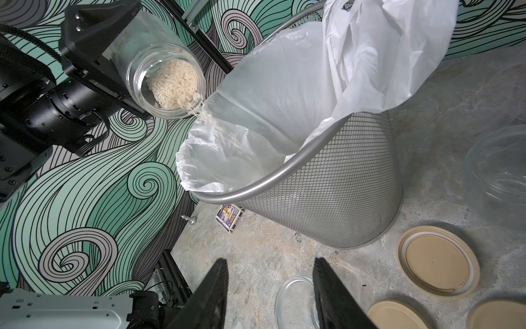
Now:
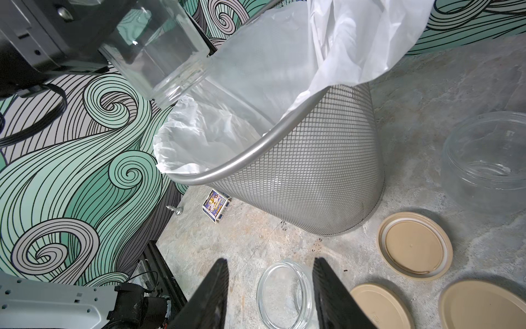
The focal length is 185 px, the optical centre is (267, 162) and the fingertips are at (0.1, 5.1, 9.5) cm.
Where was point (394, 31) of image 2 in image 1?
[416, 59]
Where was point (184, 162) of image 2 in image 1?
[207, 180]
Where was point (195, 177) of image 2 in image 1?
[220, 196]
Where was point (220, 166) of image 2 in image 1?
[246, 187]
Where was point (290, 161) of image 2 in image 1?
[312, 181]
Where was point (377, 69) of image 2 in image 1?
[400, 96]
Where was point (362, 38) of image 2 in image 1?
[384, 65]
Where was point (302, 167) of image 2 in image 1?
[322, 186]
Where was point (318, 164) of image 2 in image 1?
[338, 182]
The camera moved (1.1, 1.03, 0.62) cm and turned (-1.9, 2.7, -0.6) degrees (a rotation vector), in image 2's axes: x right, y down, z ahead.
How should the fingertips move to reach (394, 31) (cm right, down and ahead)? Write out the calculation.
Match in image 1: (416, 59)
Lens distortion: small
Without the rotation = (416, 59) rotated by (1.9, -2.7, 0.6) degrees = (406, 56)
Shift in y = 56 - 31 = 25 px
Pixels from centre = 56 - 162 = -106 px
Depth = (focal length * move down - pixels from centre * move ahead) / shift = (185 * 1.03 - (-106) * 0.62) / 25 = (190.55 - (-65.72)) / 25 = 256.27 / 25 = 10.3 cm
Right of the camera ~ 7.1 cm
Down from the camera ~ -6.8 cm
Offset = (right, down, depth) - fingertips = (7.1, -6.8, 10.3) - (0.1, 5.1, 9.5) = (7.0, -11.9, 0.8) cm
Between the fingers? no
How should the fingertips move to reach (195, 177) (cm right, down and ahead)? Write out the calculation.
Match in image 1: (220, 196)
Lens distortion: small
Without the rotation = (220, 196) rotated by (1.9, -2.7, 0.6) degrees = (211, 190)
Shift in x = 211 - 195 = 16 px
Pixels from centre = 211 - 267 = -56 px
Depth = (focal length * move right - pixels from centre * move ahead) / shift = (185 * 1.1 - (-56) * 0.62) / 16 = (203.5 - (-34.72)) / 16 = 238.22 / 16 = 14.9 cm
Right of the camera = (x - centre x) * depth / focal length = (195 - 267) * 14.9 / 185 = -5.8 cm
Down from the camera = (y - centre y) * depth / focal length = (177 - 162) * 14.9 / 185 = 1.2 cm
Offset = (right, down, depth) - fingertips = (-5.8, 1.2, 14.9) - (0.1, 5.1, 9.5) = (-5.9, -3.9, 5.4) cm
Between the fingers? no
